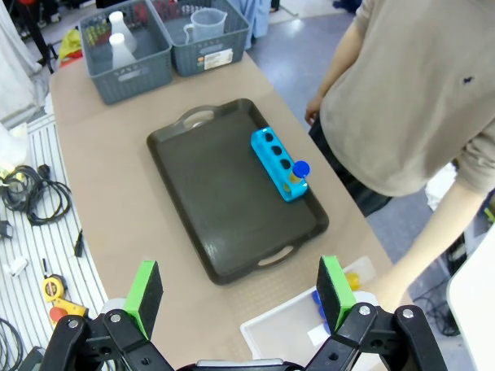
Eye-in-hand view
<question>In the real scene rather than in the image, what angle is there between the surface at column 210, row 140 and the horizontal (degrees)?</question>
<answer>0</answer>
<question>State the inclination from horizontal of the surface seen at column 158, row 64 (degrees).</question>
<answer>84</answer>
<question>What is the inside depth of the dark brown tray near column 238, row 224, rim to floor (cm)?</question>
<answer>2</answer>
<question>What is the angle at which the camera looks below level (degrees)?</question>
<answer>66</answer>
